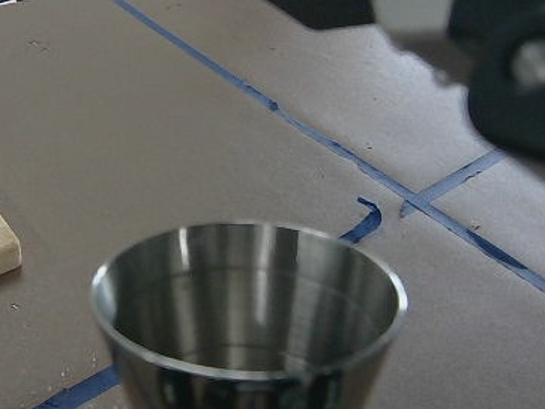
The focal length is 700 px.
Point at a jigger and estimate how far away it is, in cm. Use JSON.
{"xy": [249, 352], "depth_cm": 14.4}
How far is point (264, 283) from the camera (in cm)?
14.3
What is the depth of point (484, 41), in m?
0.08
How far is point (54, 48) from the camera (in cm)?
58.9
